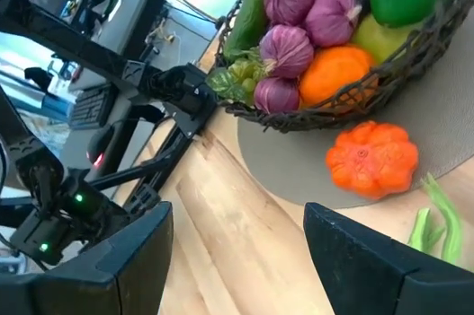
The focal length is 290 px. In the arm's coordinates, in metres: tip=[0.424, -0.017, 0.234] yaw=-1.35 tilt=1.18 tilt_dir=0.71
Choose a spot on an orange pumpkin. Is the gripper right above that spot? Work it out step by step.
Orange pumpkin: pixel (372, 159)
Where the gripper would land: (442, 293)
Offset right in the picture ≈ 0.001 m
Offset up in the picture ≈ 0.108 m
Picture right, in the arm's axes = (cos(yaw), sin(yaw)) = (cos(-1.35), sin(-1.35)) = (0.219, -0.976)
Picture up, in the arm's axes = (-sin(yaw), cos(yaw)) = (0.976, 0.219)
Move = offset right × picture right + offset up × picture up = 0.001 × (0.219, -0.976) + 0.108 × (0.976, 0.219) = (0.106, 0.023) m
Goal = tip + move = (0.424, -0.017) + (0.106, 0.023) = (0.530, 0.006) m
Distance to move = √(0.106² + 0.023²) = 0.108 m
Lined up (within 0.02 m)? 0.108 ≥ 0.02, so no
